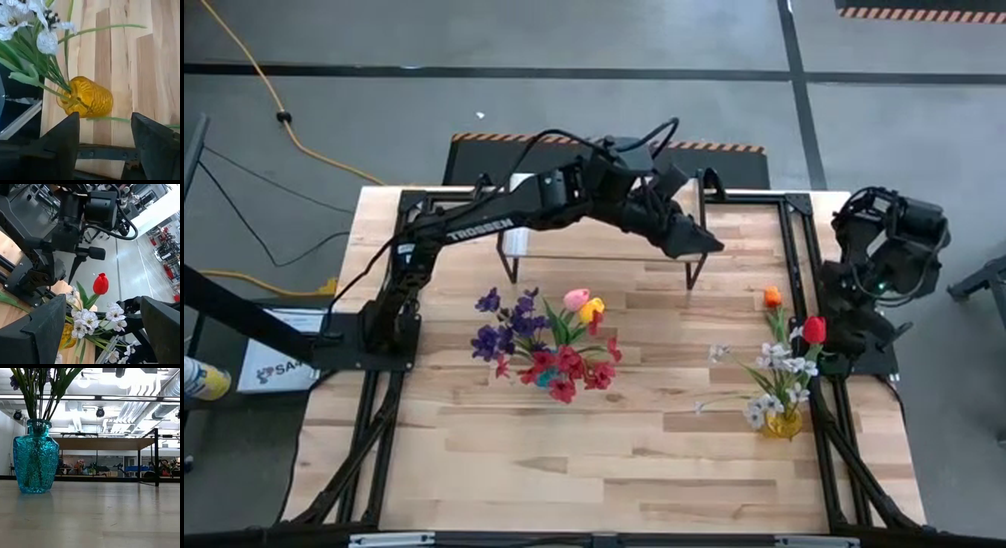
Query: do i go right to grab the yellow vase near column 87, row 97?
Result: no
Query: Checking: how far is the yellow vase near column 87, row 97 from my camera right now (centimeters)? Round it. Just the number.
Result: 26
